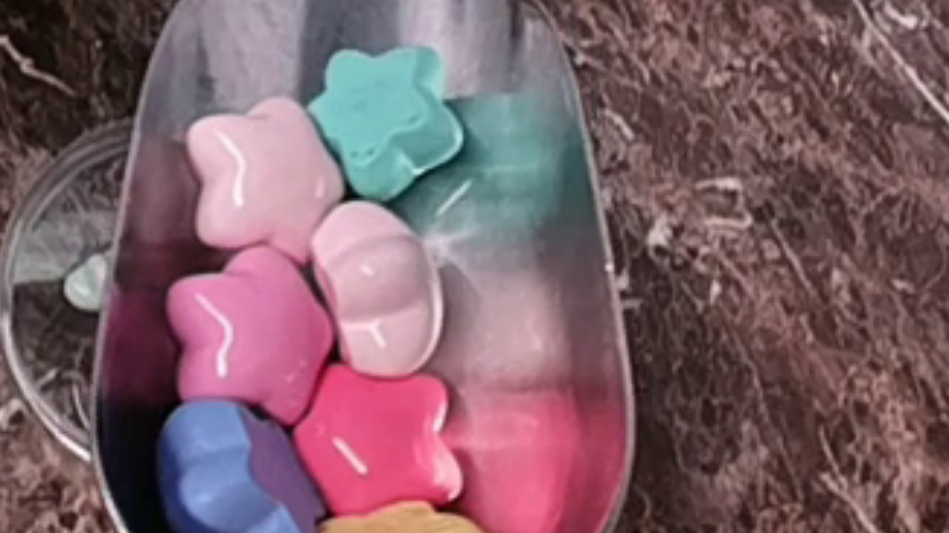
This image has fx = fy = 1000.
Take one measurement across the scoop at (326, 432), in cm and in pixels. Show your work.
Real span ~ 5.5 cm
Opposite edges: (97, 432), (633, 432)
Span in the image = 633 - 97 = 536 px
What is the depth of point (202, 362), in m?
0.11
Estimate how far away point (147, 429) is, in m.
0.10
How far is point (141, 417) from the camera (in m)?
0.10
